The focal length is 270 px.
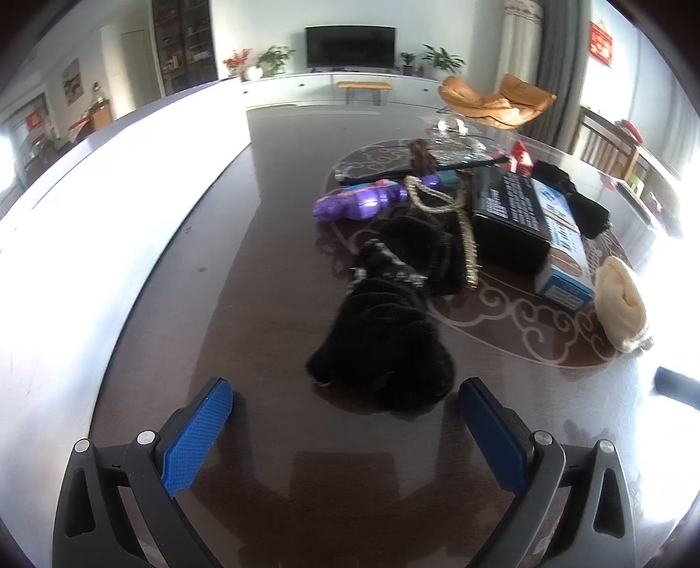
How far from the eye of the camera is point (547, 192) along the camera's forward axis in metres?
0.184

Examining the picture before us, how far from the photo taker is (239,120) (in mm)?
262

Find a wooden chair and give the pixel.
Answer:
[613, 144]

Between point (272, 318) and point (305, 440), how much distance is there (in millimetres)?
66

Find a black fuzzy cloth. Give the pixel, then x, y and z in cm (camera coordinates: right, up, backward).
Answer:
(385,341), at (1.5, -1.3, -9.4)

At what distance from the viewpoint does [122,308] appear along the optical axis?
135 millimetres

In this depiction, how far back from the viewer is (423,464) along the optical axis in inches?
3.79

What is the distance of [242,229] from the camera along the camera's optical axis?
0.187 meters

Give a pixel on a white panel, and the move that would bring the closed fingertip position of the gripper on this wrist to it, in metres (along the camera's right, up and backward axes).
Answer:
(123,210), offset (-0.143, 0.096, 0.006)

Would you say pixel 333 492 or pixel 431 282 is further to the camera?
pixel 431 282

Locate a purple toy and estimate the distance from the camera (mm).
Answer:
[355,202], 147 mm

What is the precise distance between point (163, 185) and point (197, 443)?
18.7 cm

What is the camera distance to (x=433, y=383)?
0.095m

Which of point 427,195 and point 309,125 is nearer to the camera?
point 427,195

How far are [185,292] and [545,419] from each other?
22.3cm

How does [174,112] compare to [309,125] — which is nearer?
[174,112]

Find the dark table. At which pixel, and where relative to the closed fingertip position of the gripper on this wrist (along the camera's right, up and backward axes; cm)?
[271,271], offset (-4.4, 5.5, -3.0)

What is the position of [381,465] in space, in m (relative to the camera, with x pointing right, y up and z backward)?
(0.016, -0.067, -0.097)

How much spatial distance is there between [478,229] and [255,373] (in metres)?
0.152

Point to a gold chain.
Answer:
(464,227)

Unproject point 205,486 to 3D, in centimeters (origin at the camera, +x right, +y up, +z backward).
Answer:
(-6.1, -8.1, -8.8)

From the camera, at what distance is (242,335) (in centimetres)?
13.4

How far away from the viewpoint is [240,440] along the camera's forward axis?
0.336 ft
